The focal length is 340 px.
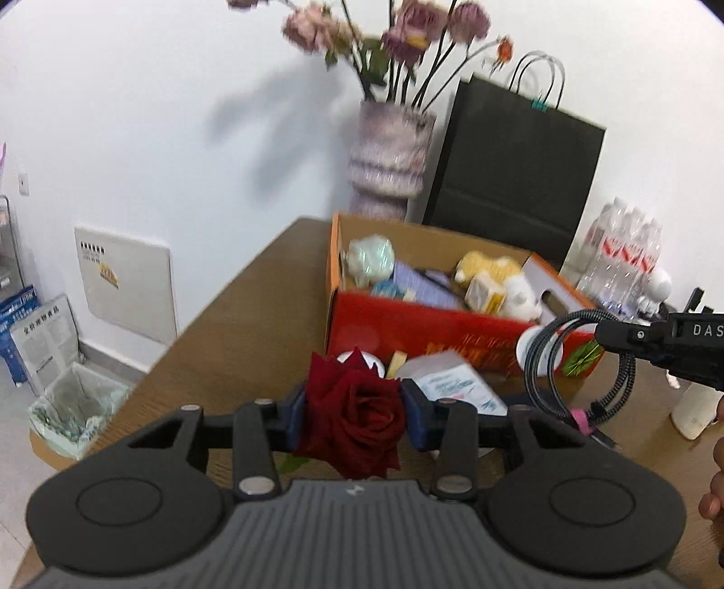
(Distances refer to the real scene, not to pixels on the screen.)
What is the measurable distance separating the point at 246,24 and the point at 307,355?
0.644m

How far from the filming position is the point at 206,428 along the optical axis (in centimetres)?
8.9

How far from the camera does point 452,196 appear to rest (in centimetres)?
49.1

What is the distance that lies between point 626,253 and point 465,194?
0.386 metres

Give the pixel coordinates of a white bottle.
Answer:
(694, 412)

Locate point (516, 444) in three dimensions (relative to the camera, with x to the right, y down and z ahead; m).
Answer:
(0.040, 0.035, 0.074)

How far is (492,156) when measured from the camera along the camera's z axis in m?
0.454

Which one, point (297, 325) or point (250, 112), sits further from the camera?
point (250, 112)

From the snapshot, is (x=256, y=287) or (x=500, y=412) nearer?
(x=500, y=412)

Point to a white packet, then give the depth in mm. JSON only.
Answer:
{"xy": [456, 384], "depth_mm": 233}

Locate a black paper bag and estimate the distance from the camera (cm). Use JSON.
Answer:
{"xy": [512, 176], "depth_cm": 46.2}

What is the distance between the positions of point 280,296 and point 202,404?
0.169 m

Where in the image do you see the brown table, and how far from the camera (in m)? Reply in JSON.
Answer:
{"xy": [235, 344], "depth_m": 0.286}

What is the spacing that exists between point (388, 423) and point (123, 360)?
1.211 meters

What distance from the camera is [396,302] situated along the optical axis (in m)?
0.261

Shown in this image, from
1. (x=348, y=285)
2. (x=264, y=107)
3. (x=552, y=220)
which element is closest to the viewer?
(x=348, y=285)

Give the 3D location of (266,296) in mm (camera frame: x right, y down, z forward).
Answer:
(-100, -8, 362)

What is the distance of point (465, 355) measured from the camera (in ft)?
0.965

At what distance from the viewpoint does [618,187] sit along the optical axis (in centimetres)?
50.9

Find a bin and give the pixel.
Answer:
[72, 407]

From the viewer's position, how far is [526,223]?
0.490 m

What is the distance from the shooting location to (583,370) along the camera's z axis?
323 mm
